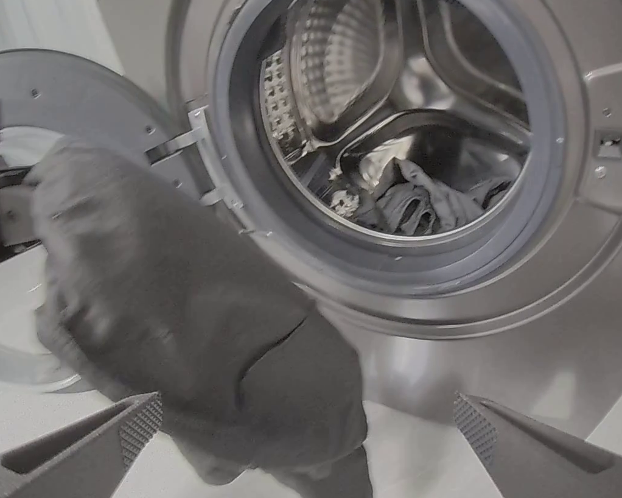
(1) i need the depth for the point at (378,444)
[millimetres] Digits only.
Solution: 482
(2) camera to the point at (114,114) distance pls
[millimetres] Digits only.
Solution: 283
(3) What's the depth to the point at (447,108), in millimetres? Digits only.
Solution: 452
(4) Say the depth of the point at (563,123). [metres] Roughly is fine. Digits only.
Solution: 0.17
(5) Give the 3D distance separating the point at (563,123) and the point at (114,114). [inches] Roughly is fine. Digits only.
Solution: 16
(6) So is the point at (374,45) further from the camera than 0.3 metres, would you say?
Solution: yes
